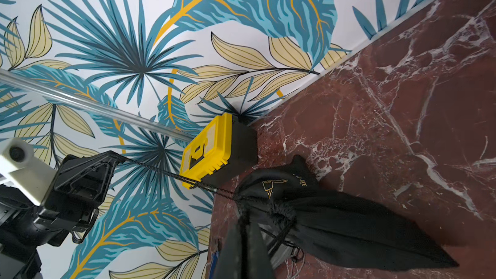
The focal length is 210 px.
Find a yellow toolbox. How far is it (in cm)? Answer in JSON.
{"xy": [220, 154], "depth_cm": 68.6}
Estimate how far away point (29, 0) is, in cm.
53.9
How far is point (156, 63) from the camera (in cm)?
69.5
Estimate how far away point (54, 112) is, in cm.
79.2
